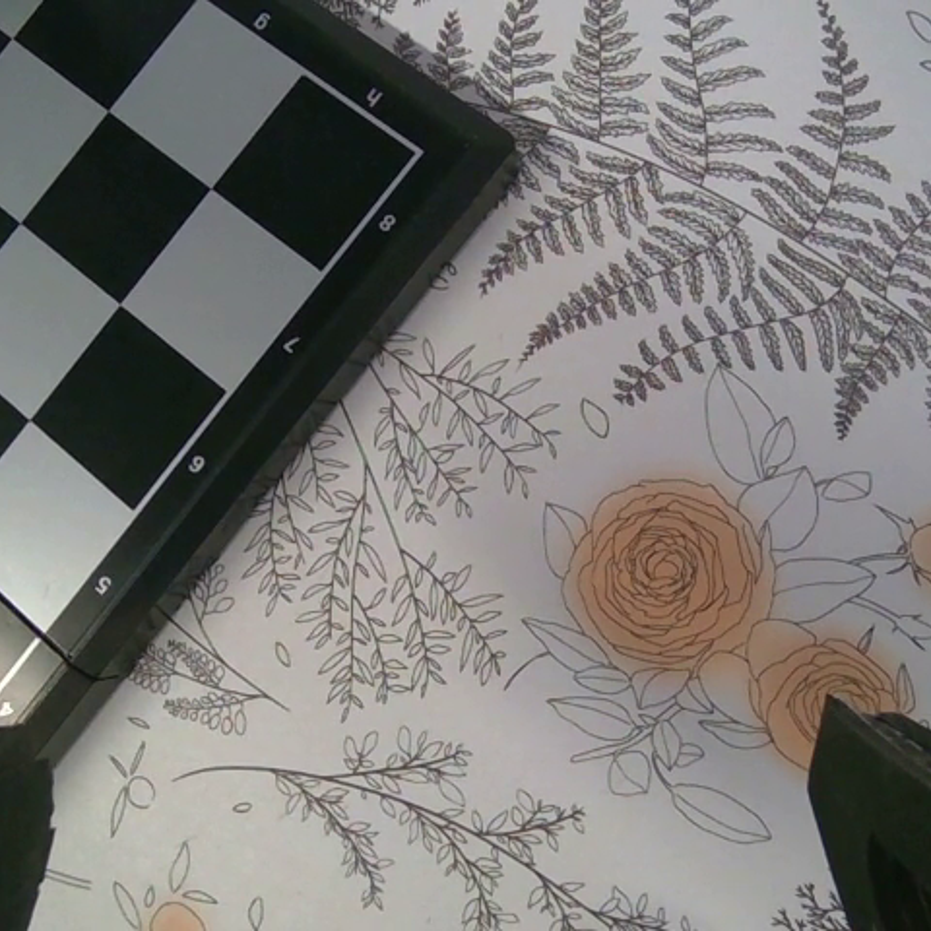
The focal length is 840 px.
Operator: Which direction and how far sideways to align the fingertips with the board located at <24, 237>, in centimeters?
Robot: Roughly 9.5 centimeters left for the board located at <24, 237>.
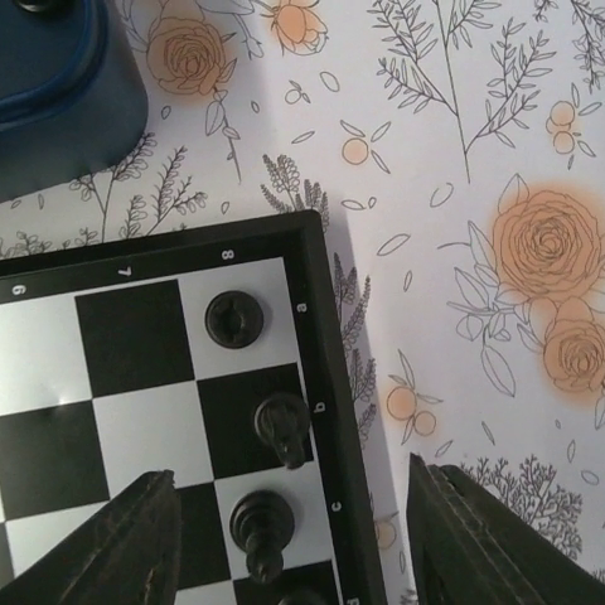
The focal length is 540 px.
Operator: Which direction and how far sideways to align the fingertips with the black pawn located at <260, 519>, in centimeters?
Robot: Roughly 1.4 centimeters left for the black pawn located at <260, 519>.
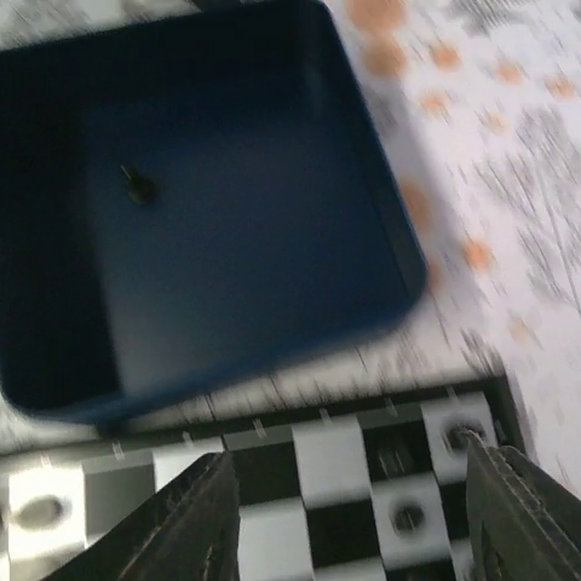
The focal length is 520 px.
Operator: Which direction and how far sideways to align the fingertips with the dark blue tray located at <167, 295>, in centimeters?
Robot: Roughly 10.5 centimeters left for the dark blue tray located at <167, 295>.
